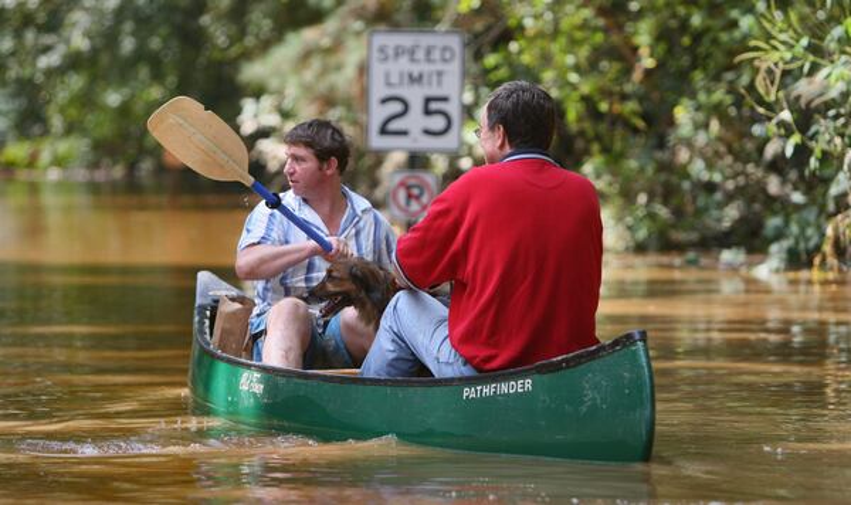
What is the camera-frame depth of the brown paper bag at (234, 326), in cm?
2014.1
